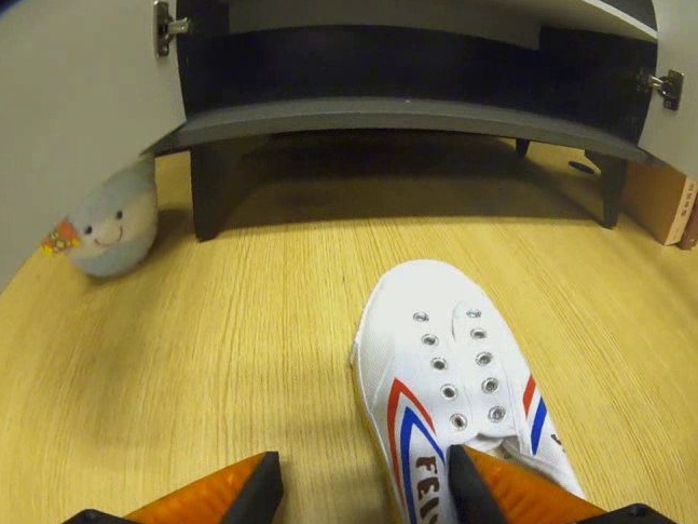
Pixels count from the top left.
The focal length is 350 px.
### hey which is further back, the white shoe seen at column 449, row 387 or the point at column 510, row 505
white shoe seen at column 449, row 387

### hey which is further back, the point at column 560, row 251 or the point at column 611, row 290
point at column 560, row 251

### hey which is further back, the point at column 372, row 236 or the point at column 352, row 303
point at column 372, row 236

